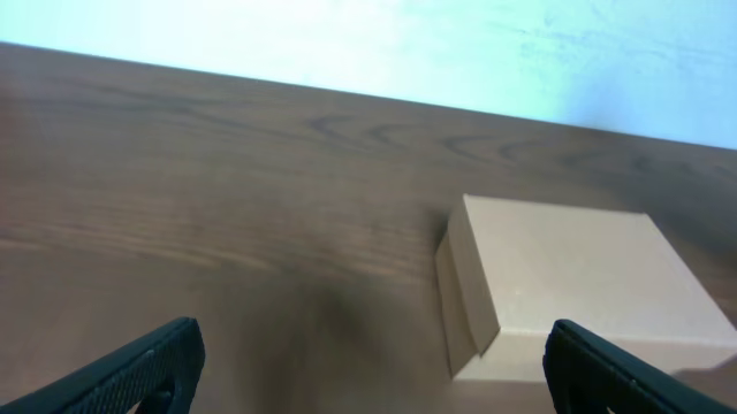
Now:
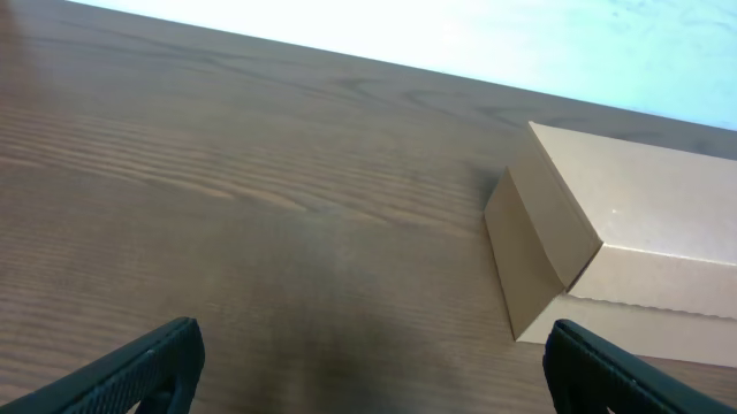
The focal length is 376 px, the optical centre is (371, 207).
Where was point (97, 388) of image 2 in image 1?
on the gripper
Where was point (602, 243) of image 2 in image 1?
[500, 327]
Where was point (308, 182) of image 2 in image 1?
[281, 240]
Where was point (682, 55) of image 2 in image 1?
[623, 80]
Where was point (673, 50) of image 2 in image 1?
[615, 75]
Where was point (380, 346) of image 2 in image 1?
[342, 394]
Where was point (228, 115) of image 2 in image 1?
[207, 174]
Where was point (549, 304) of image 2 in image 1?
[472, 358]
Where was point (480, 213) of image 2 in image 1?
[432, 257]
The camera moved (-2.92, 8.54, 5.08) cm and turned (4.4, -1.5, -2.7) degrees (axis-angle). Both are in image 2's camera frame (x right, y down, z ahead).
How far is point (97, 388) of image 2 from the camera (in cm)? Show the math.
In image 1: it moves with the camera, so can't triangulate
Depth by eye ≈ 6.1 cm
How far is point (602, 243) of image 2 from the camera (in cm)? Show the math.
In image 1: (500, 327)
Lens distortion: small
Without the rotation = (500, 327) rotated by (-4.4, 1.5, 2.7) degrees = (508, 367)
Shift in y = 367 - 243 = 124 px
Pixels from centre = 367 - 207 = 160 px
Depth = (focal length * move down - pixels from centre * move ahead) / shift = (376 * 8.54 - 160 * 5.08) / 124 = (3211.04 - 812.8) / 124 = 2398.24 / 124 = 19.3 cm
